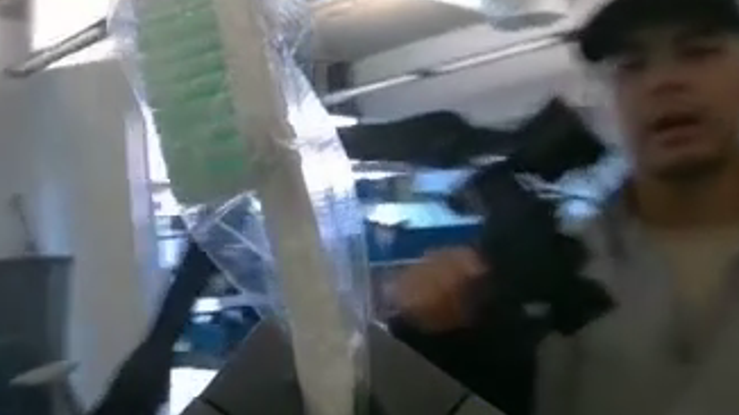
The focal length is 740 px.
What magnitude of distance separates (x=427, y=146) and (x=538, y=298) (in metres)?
0.16

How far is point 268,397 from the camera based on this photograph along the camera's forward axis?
2.88 inches

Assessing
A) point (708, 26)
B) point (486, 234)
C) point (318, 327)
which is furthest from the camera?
point (708, 26)

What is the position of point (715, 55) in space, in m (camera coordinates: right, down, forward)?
(0.330, -0.148, 0.773)

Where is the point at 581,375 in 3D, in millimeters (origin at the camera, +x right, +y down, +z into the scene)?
(225, 183, 853)

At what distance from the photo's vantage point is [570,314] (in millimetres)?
658

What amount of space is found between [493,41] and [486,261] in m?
4.87

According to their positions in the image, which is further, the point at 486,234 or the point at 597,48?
the point at 597,48

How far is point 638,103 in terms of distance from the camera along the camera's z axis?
79.8cm

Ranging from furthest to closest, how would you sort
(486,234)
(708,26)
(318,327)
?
(708,26)
(486,234)
(318,327)

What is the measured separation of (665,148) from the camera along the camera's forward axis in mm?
792

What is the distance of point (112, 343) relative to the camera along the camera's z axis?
4313mm

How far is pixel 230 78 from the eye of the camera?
0.291 ft

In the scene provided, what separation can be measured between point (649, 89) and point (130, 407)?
662mm

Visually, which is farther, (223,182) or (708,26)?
(708,26)

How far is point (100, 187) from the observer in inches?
172.25

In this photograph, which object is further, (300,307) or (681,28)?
(681,28)

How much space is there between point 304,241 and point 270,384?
1.8 centimetres

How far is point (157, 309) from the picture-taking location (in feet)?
2.73

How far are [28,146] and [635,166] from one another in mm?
4122

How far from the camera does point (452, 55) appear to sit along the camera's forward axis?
213.12 inches

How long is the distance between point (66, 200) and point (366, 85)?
7.924 feet

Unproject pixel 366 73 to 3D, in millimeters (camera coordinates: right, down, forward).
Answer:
(-50, -1013, 5620)
